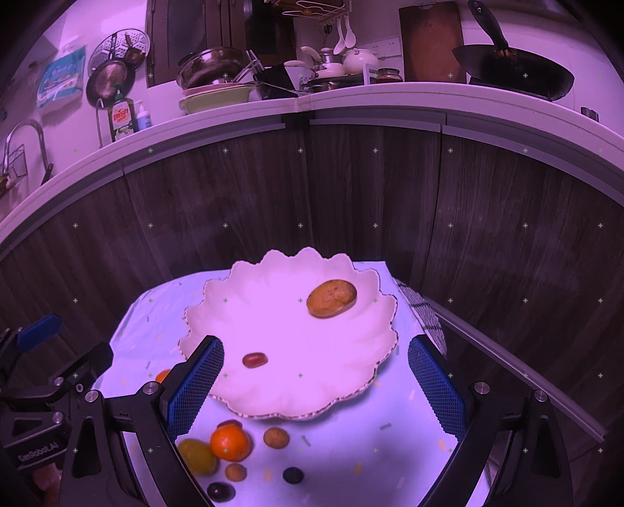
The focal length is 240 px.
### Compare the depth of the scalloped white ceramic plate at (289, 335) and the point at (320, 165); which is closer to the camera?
The scalloped white ceramic plate at (289, 335).

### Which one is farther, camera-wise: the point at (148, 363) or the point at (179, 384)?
The point at (148, 363).

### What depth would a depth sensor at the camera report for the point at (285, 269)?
40.9 centimetres.

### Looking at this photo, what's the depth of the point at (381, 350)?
26.1 centimetres.

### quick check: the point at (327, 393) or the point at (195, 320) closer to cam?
The point at (327, 393).

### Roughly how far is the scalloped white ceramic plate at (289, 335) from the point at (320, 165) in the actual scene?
41.8 centimetres.

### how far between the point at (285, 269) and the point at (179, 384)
34.2 centimetres.

